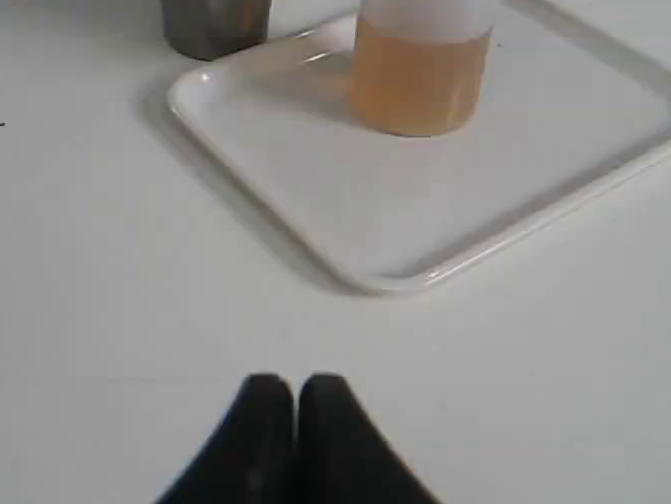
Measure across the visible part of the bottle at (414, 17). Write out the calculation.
Real size ≈ 6.5 cm
Edges: (359, 12), (492, 26)
Apparent size = √((492 − 359)² + (26 − 12)²) = 134 px
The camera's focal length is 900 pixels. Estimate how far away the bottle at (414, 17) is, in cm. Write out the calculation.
Distance from the camera = focal length × real size / apparent size = 900 × 6.5 / 134 = 43.7 cm
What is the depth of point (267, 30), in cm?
53.3
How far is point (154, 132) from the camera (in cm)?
46.6
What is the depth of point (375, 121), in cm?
47.8
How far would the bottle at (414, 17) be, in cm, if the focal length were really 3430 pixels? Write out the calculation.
Distance from the camera = focal length × real size / apparent size = 3430 × 6.5 / 134 = 166.4 cm
